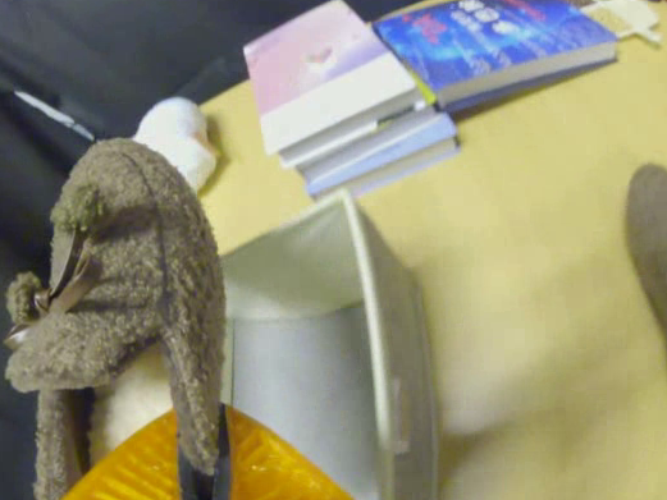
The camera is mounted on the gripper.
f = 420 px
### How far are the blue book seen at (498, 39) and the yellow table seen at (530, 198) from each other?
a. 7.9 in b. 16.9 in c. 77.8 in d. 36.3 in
a. 7.9 in

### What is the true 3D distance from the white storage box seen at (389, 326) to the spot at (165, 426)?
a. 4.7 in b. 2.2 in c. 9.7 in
a. 4.7 in

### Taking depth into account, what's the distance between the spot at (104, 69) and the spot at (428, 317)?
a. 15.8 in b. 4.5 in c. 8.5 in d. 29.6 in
d. 29.6 in

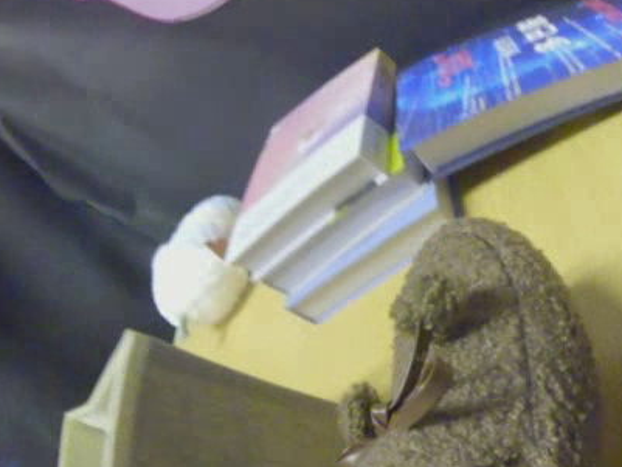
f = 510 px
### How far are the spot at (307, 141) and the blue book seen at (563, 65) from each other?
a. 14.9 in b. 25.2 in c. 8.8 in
c. 8.8 in

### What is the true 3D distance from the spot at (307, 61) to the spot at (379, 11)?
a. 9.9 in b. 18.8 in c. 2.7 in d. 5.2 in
d. 5.2 in

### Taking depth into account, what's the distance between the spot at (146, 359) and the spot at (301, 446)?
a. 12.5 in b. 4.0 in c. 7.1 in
b. 4.0 in

